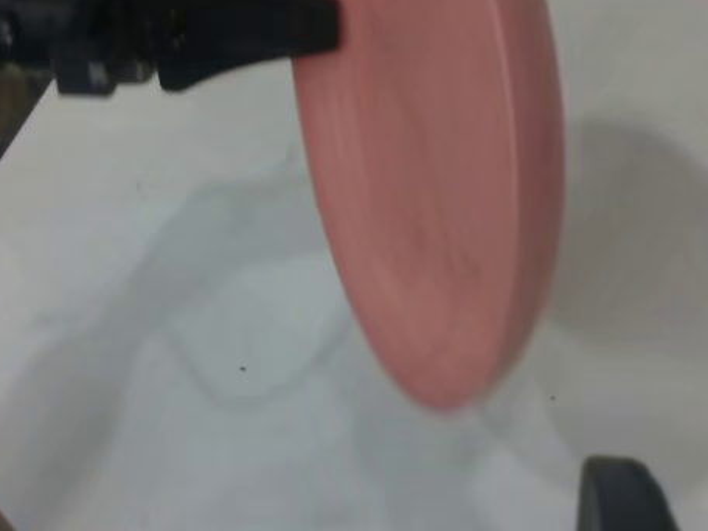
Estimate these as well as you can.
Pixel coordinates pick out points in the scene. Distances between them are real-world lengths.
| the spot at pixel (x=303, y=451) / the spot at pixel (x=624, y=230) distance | 189 millimetres |
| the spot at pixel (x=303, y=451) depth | 470 millimetres |
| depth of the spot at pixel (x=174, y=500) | 506 millimetres |
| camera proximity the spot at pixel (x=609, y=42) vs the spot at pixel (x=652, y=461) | the spot at pixel (x=652, y=461) |
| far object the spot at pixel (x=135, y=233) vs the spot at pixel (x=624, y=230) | the spot at pixel (x=135, y=233) |
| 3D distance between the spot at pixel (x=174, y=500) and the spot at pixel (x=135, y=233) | 203 millimetres |
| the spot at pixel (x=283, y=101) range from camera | 607 millimetres |
